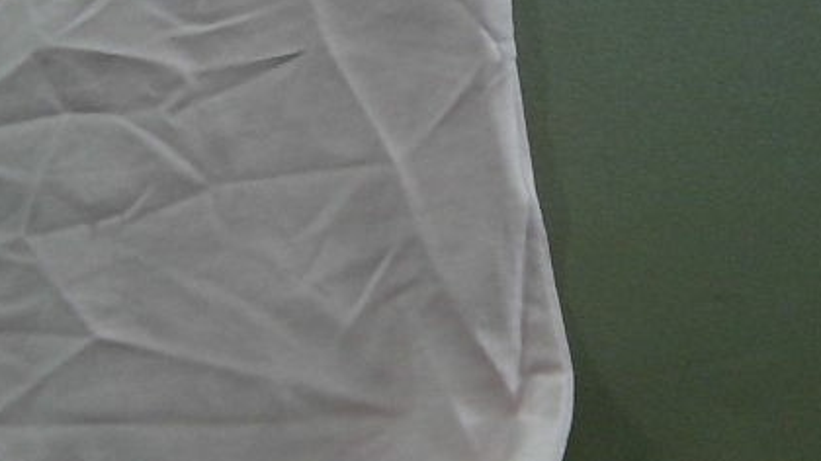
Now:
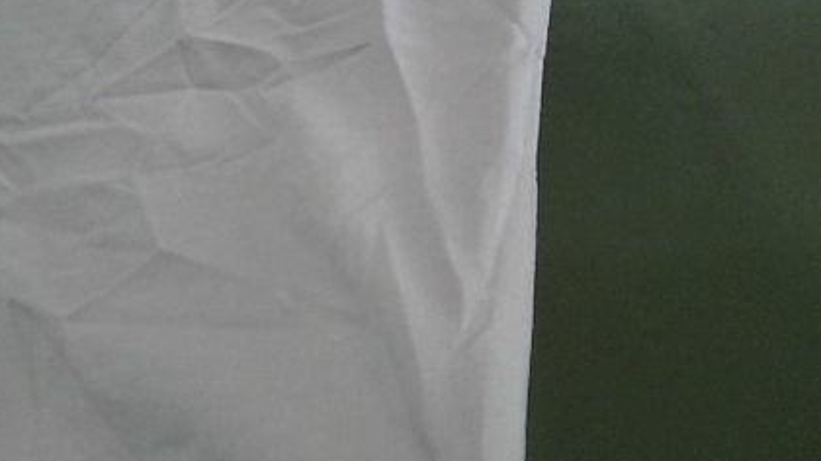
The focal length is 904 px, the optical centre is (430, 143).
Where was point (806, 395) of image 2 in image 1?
out of view
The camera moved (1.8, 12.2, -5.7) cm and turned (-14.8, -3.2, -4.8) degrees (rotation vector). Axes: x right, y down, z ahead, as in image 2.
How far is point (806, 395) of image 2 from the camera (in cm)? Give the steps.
Same point in image 1: out of view, so can't triangulate
Estimated depth ≈ 26.2 cm
